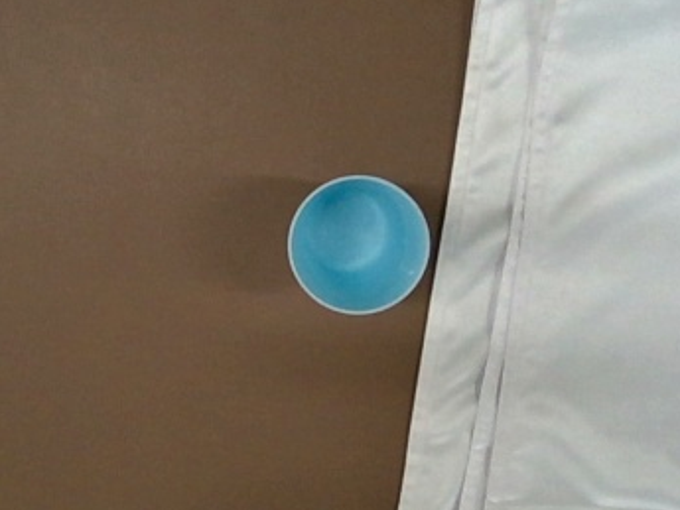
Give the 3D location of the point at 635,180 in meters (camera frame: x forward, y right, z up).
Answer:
(0.509, 0.186, 0.047)

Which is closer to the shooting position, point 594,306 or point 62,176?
point 62,176

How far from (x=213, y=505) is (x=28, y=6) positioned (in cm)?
35.3

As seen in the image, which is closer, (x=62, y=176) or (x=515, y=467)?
(x=62, y=176)

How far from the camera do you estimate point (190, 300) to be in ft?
1.640

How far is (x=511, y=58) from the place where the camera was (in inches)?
19.44

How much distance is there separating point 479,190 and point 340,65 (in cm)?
11.9

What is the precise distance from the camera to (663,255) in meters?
0.517

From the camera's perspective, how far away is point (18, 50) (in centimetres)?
47.2

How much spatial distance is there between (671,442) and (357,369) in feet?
0.712

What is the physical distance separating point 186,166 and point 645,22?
0.299 metres

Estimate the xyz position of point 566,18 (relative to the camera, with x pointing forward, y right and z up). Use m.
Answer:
(0.492, 0.138, 0.145)

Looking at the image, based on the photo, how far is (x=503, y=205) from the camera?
1.661ft

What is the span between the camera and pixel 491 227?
1.664 ft

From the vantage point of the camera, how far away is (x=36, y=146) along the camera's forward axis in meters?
0.480

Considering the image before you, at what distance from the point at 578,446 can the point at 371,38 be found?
303mm

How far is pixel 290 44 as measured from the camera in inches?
19.09

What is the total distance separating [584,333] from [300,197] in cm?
20.7

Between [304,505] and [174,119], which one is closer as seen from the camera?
[174,119]

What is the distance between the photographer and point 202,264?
0.498 m

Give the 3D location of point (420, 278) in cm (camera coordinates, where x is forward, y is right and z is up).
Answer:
(51.0, 5.1, -1.6)
